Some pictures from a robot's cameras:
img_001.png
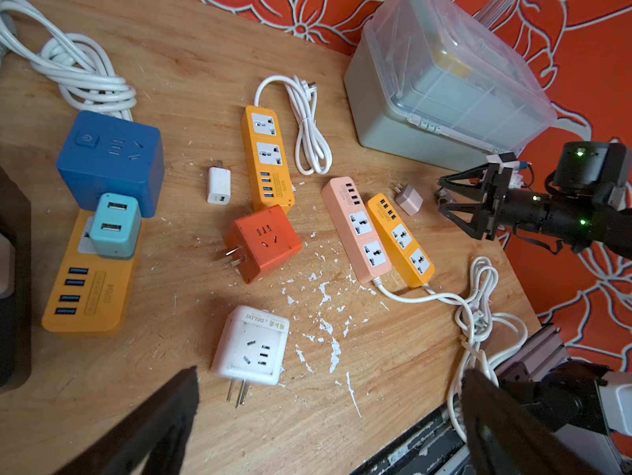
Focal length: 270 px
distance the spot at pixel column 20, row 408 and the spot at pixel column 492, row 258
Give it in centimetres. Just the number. 74.5
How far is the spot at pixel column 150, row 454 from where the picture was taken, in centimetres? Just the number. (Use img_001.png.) 8.3
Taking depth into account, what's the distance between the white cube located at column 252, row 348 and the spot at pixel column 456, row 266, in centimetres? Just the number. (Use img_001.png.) 44.5
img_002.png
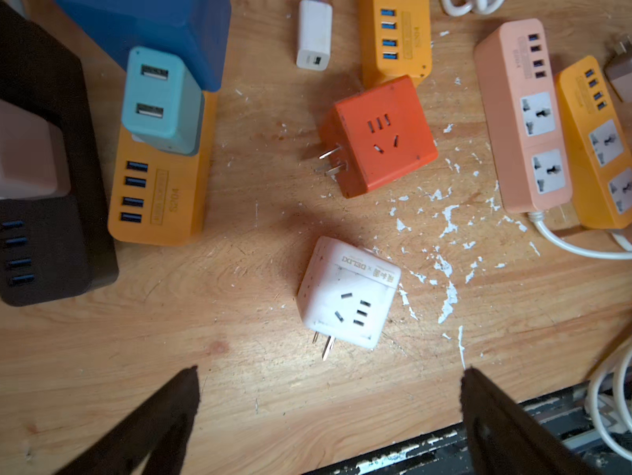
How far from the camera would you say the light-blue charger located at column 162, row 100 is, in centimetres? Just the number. 13.5
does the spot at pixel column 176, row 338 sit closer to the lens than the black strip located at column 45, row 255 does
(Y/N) N.
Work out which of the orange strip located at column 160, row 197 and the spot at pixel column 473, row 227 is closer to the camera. orange strip located at column 160, row 197
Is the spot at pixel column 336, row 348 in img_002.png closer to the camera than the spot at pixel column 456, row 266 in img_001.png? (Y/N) Y.
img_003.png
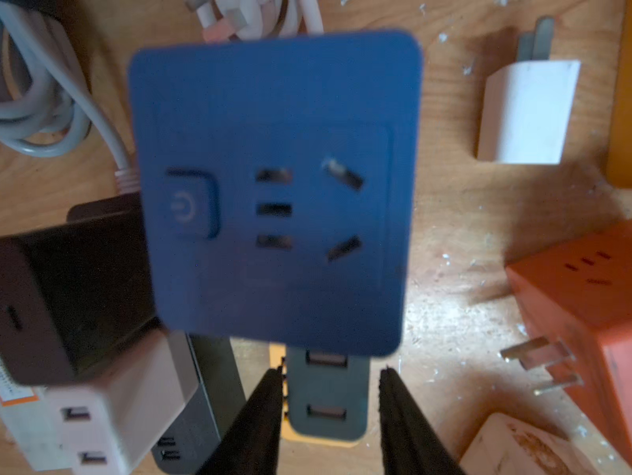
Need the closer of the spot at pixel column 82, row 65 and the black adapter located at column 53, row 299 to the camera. black adapter located at column 53, row 299
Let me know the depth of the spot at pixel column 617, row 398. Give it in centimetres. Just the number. 8.7
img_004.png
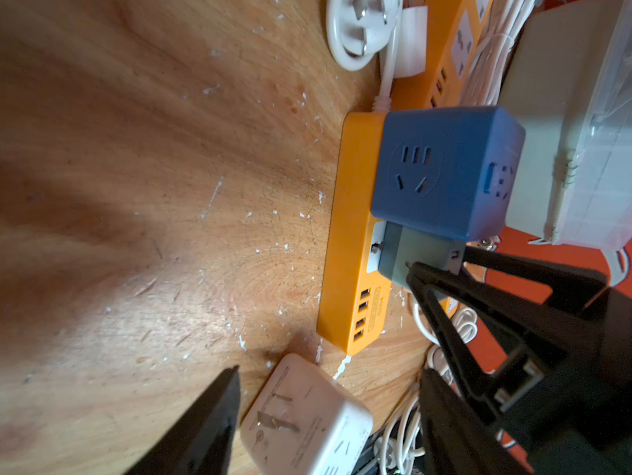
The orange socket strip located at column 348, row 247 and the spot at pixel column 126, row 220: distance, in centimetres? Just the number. 12.3
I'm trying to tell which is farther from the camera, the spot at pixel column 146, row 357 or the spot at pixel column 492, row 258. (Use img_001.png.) spot at pixel column 492, row 258
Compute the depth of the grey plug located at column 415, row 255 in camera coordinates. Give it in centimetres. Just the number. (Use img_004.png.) 16.8
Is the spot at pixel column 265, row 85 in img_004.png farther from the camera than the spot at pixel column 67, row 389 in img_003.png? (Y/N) Y.
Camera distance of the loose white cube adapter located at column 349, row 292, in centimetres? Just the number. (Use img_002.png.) 17.7
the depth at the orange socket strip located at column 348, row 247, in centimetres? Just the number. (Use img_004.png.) 18.2
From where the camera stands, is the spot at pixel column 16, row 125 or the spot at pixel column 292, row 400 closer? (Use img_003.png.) spot at pixel column 292, row 400
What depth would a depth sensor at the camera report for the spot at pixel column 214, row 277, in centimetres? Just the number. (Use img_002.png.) 21.7
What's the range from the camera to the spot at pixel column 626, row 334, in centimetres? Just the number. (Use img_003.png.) 8.1
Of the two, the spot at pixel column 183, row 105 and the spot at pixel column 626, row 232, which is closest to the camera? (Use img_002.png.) spot at pixel column 183, row 105
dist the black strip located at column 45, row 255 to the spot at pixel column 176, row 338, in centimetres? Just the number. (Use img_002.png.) 9.6
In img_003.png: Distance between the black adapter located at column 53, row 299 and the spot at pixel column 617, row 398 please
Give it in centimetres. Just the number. 18.5
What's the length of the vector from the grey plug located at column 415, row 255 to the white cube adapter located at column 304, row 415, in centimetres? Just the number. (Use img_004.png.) 11.2
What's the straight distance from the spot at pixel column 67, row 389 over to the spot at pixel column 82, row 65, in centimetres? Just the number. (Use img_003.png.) 15.2
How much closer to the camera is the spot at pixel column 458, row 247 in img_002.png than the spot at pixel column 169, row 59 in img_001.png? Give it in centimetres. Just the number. 13.7
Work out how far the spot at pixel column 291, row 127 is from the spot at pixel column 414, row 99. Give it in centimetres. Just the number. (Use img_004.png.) 9.9
